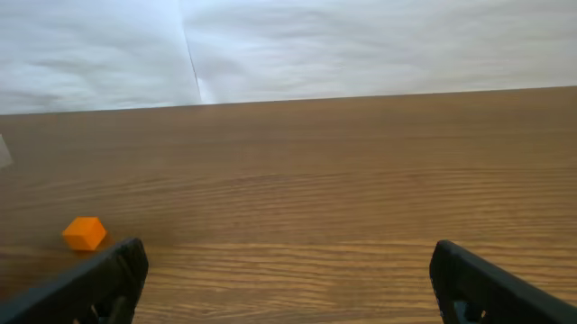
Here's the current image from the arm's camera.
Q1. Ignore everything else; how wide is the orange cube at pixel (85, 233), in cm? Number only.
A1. 4.2

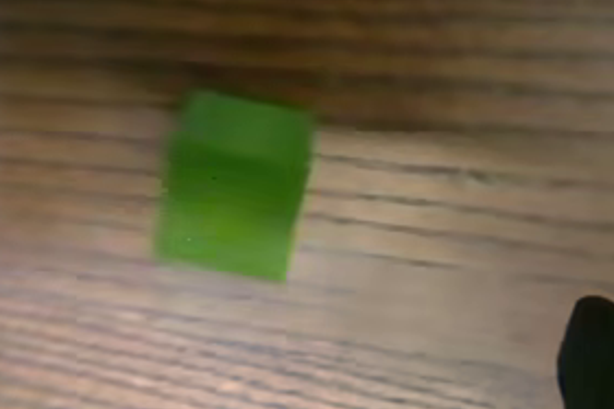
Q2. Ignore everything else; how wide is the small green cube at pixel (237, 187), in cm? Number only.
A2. 2.6

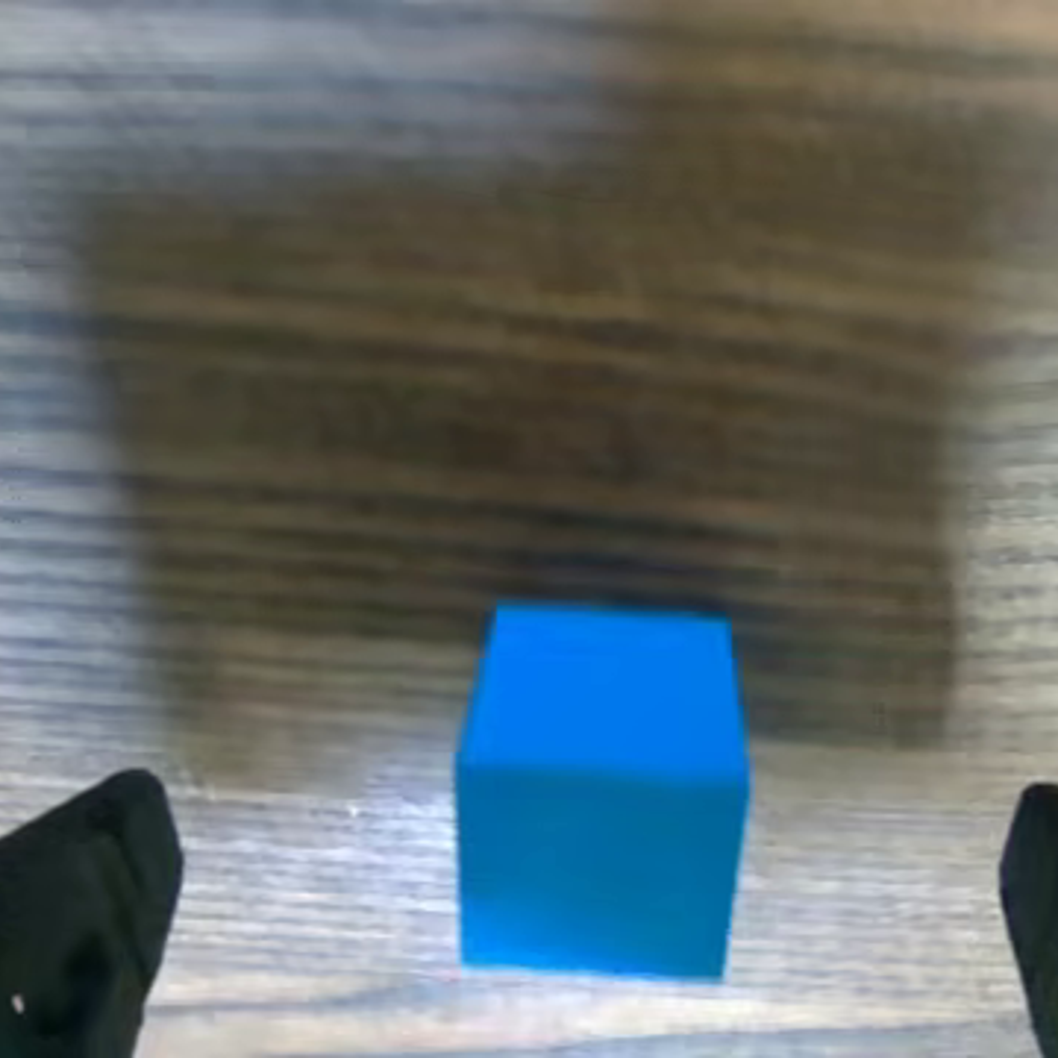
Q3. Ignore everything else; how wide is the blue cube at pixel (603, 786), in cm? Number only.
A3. 2.6

